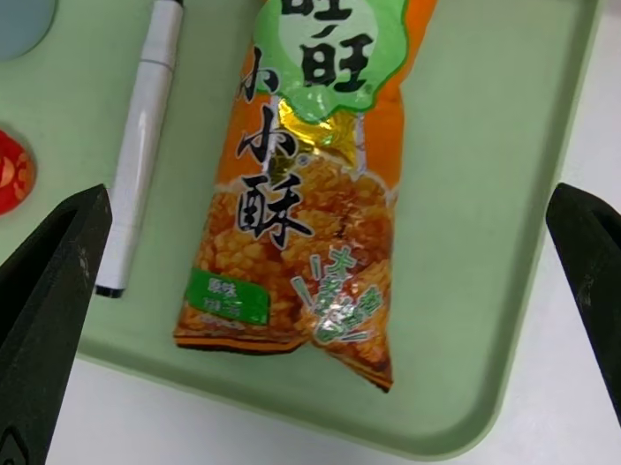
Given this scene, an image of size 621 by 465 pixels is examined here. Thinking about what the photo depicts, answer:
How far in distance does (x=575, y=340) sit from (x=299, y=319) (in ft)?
0.436

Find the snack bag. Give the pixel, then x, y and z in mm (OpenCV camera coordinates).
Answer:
(309, 162), at (-1, -28, 229)

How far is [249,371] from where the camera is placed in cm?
27.9

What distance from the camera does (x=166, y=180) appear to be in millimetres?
286

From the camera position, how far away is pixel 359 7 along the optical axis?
0.231 metres

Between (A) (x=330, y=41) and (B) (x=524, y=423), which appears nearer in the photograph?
(A) (x=330, y=41)

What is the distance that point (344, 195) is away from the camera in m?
0.232

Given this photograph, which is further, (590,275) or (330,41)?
(330,41)

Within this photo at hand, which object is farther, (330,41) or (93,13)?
(93,13)

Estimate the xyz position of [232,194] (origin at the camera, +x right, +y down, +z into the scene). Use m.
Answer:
(-0.033, -0.016, 0.240)

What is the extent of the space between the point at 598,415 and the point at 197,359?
0.189 m

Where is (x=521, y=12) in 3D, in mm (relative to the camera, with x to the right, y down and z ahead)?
(101, -106, 279)

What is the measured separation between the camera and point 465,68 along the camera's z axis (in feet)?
0.917

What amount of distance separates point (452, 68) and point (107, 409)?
240mm

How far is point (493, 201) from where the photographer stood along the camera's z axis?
27.6 centimetres

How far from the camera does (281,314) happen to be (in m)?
0.239

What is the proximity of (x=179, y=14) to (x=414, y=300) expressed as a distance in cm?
18.2

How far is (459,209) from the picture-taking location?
10.89 inches
